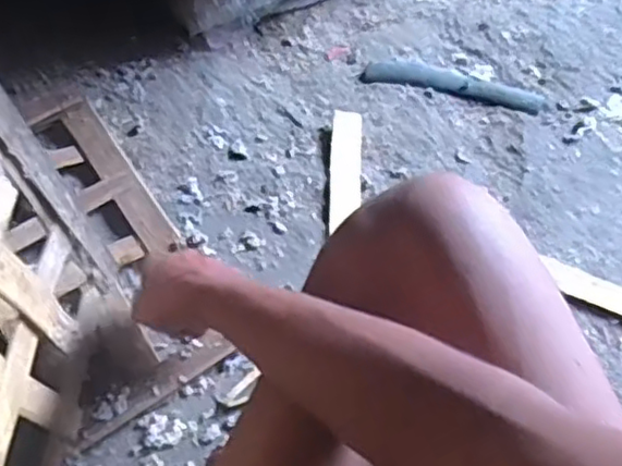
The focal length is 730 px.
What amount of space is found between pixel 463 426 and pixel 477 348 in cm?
11.4

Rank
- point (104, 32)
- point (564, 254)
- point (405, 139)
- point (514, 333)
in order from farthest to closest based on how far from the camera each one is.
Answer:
point (104, 32)
point (405, 139)
point (564, 254)
point (514, 333)

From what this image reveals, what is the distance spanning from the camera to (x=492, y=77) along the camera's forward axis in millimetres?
812

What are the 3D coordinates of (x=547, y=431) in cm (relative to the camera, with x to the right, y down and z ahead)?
(9.2, 7.7, 27.9)

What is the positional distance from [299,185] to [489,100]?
242mm

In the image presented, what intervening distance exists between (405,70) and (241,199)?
250 millimetres

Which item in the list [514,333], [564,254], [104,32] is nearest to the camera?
[514,333]

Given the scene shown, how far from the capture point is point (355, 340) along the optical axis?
369 mm

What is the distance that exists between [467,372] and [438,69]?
21.91 inches

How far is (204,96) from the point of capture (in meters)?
0.787

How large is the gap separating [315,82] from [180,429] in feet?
1.345

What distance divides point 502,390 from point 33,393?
0.342 meters

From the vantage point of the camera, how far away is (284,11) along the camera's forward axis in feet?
2.886

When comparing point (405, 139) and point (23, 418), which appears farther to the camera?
point (405, 139)

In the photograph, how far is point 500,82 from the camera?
0.809m

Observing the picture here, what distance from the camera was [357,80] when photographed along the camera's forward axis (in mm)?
809

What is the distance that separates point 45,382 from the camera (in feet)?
1.715

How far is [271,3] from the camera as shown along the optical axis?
0.821m

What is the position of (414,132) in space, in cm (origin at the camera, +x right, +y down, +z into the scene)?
(11.1, -10.8, 77.3)

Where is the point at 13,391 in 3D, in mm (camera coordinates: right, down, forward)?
(-198, 105, 488)

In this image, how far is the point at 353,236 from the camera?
471 millimetres
